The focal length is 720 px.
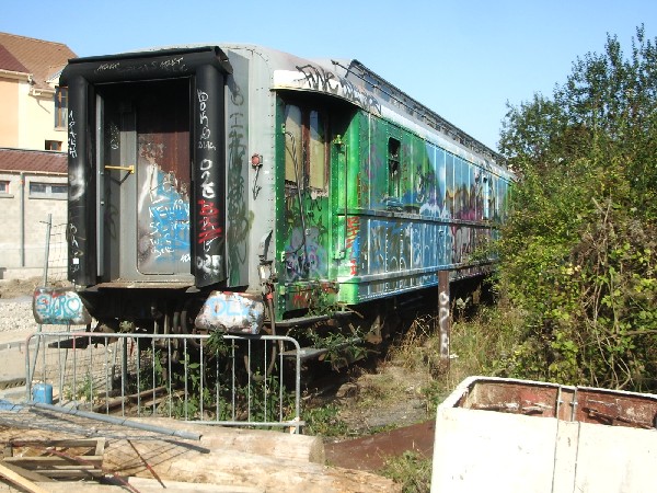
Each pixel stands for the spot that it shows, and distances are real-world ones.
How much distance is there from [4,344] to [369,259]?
6497 mm

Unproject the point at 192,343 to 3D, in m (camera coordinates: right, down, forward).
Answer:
(-1.21, 0.86, 6.39)

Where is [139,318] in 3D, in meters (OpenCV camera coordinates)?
(-1.76, 0.67, 6.68)

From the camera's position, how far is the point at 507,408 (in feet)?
13.9

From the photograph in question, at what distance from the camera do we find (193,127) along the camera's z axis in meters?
6.04

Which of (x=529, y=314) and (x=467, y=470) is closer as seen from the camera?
(x=467, y=470)

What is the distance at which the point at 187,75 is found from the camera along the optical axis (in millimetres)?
6059

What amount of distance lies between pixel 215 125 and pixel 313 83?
3.96 ft

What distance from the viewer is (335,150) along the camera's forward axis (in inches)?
293

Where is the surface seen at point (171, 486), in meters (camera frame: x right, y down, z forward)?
(-0.92, 1.41, 4.21)

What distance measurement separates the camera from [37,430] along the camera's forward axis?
472cm

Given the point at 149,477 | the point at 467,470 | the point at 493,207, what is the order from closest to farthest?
the point at 467,470 < the point at 149,477 < the point at 493,207

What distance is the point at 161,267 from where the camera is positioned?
6.76 metres

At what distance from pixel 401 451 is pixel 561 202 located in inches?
165

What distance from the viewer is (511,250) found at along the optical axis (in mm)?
10484

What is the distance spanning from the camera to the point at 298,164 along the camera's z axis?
679cm

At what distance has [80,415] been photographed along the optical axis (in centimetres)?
473

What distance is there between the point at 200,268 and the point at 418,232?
4.48 m

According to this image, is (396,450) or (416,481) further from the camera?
(396,450)

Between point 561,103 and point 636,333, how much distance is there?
16.0m

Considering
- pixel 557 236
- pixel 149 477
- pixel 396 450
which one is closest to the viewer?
pixel 149 477

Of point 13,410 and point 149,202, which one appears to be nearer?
point 13,410

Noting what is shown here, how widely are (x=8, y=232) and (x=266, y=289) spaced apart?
1033 inches
